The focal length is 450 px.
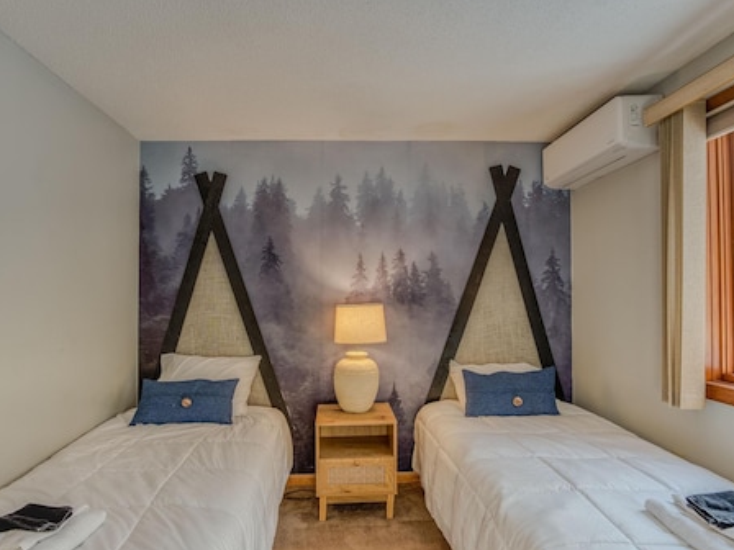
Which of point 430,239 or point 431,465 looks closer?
point 431,465

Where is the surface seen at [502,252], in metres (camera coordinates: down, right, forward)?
(-0.15, 0.96, 3.22)

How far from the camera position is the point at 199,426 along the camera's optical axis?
247 centimetres

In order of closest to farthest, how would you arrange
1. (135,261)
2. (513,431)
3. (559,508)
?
1. (559,508)
2. (513,431)
3. (135,261)

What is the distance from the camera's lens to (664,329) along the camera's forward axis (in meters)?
2.17

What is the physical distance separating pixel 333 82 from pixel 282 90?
29 cm

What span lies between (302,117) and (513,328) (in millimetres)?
2004

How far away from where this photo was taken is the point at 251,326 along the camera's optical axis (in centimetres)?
309

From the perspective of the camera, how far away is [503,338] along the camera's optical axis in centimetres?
319

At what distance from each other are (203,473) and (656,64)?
9.10 ft

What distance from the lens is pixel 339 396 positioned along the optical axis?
2816 mm

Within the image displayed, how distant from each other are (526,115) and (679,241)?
117cm

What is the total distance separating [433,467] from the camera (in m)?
2.48

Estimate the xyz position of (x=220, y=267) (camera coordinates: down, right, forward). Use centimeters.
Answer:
(-5, -102, 313)

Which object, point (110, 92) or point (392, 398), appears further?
point (392, 398)

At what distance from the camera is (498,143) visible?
324 centimetres

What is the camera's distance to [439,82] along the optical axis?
7.65 feet

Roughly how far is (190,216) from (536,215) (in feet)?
7.98

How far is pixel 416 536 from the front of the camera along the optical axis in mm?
2391

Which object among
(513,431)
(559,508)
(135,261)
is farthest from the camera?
(135,261)

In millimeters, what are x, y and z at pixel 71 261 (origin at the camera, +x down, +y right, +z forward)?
(-68, -1517, 2311)

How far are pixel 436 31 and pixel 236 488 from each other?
2010 mm

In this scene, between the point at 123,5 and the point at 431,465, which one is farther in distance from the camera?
the point at 431,465
